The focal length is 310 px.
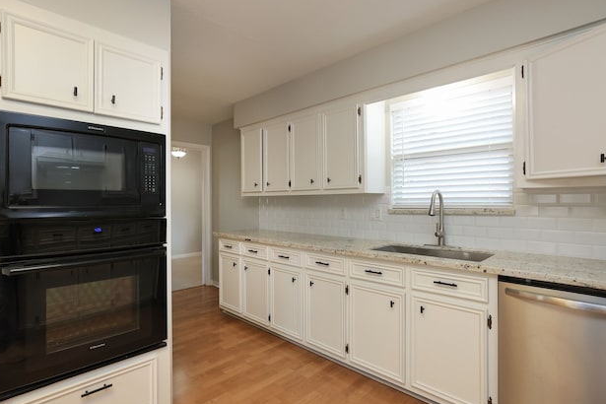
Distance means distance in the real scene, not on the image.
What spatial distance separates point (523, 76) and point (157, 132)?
7.53ft

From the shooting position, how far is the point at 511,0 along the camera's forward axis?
1.95 meters

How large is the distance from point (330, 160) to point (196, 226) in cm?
556

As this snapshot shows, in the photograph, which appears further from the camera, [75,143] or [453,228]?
[453,228]

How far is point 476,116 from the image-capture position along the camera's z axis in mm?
2454

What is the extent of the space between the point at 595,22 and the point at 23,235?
3169 mm

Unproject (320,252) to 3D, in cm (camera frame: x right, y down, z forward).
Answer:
(15, 44, 266)

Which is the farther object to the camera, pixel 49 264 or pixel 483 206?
pixel 483 206

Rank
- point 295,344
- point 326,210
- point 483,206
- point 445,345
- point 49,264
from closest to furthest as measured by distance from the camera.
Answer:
point 49,264 < point 445,345 < point 483,206 < point 295,344 < point 326,210

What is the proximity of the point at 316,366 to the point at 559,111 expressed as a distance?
244 cm

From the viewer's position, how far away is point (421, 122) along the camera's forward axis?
2.77 meters

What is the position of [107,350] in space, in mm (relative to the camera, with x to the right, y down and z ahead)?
(-1066, 809, 1669)

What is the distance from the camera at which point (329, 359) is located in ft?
8.70

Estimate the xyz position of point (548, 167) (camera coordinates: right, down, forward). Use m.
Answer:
(1.42, -0.20, 1.79)

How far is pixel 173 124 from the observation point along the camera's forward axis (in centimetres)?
473

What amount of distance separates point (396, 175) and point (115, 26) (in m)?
2.43

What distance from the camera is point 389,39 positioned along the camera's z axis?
253 centimetres

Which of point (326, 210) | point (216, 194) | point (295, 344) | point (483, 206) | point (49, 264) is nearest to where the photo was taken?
point (49, 264)

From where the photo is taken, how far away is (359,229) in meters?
3.14

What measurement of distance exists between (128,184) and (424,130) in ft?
7.82

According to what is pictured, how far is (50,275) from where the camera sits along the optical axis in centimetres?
149

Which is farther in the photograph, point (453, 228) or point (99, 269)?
point (453, 228)

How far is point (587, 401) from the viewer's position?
4.84 feet
